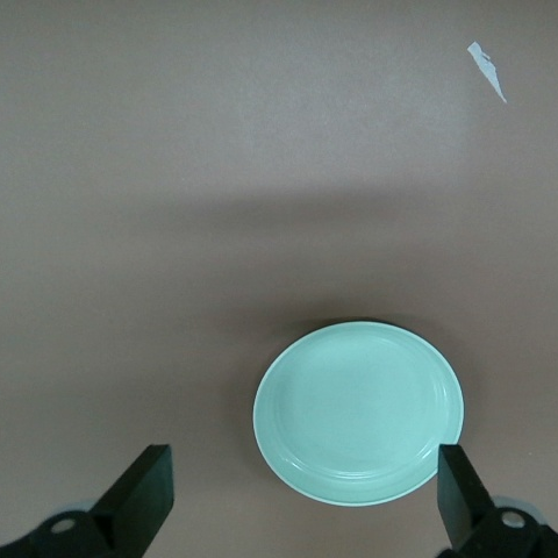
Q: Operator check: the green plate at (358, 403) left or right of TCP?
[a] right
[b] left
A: [a]
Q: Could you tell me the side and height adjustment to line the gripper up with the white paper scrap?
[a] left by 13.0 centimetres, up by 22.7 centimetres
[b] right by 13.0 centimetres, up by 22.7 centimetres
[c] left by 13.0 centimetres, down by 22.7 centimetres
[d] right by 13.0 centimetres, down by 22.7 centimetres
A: [b]
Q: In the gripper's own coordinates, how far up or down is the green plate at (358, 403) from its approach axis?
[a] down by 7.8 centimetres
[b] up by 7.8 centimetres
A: [a]
